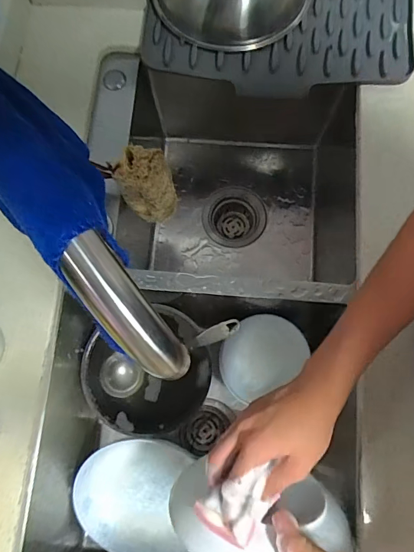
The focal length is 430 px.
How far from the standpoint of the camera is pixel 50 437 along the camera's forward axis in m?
0.569

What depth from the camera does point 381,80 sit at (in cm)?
55.2

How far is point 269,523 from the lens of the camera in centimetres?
40.3

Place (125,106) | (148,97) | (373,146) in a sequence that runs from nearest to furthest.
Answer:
(373,146), (125,106), (148,97)

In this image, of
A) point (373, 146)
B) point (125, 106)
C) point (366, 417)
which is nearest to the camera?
point (366, 417)

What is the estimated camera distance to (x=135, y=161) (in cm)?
52.9

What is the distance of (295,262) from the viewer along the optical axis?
2.353ft

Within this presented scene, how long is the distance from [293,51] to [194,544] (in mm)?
587

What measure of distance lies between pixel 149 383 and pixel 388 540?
0.323m

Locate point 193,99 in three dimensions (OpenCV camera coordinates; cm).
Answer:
(-2.1, -28.3, 68.8)

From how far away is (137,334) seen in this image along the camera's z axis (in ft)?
0.631

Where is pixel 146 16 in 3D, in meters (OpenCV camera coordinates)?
(-0.081, -0.350, 0.578)

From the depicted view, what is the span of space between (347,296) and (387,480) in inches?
7.80

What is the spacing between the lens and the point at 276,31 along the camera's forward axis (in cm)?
56.9

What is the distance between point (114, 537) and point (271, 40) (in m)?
0.720

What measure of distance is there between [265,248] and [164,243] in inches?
6.68

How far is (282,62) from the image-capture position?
565 millimetres

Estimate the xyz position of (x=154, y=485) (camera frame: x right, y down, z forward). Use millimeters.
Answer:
(-74, 296, 608)

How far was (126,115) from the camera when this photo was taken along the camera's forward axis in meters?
0.615

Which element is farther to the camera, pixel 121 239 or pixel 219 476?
pixel 121 239

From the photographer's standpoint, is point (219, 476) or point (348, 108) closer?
point (219, 476)

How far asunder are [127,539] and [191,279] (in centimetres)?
39.9

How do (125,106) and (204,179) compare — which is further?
(204,179)
